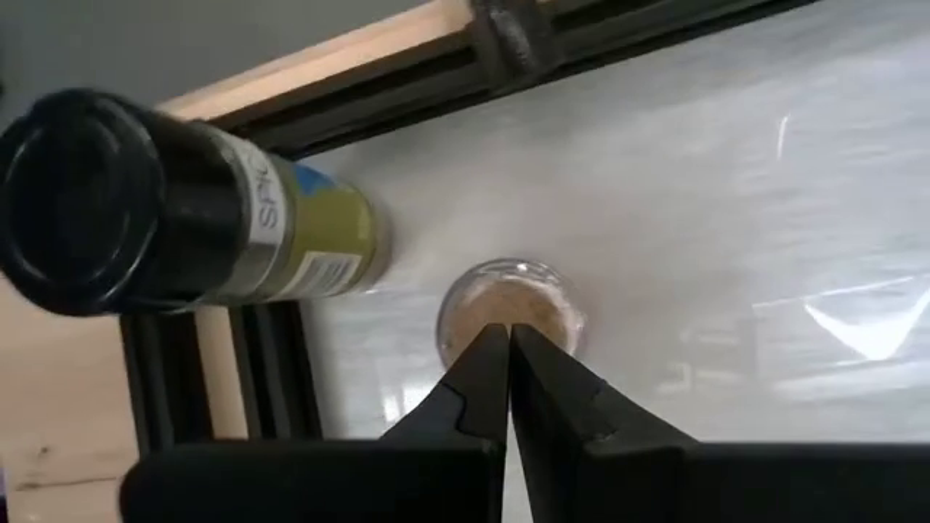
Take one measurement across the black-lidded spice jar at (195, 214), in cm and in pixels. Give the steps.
Actual size ~ 4.4 cm
Edges: (195, 121), (195, 308)
Size in the image = 308 - 121 = 187 px
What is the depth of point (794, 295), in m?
0.149
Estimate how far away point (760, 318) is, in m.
0.151
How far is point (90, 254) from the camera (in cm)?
9.2
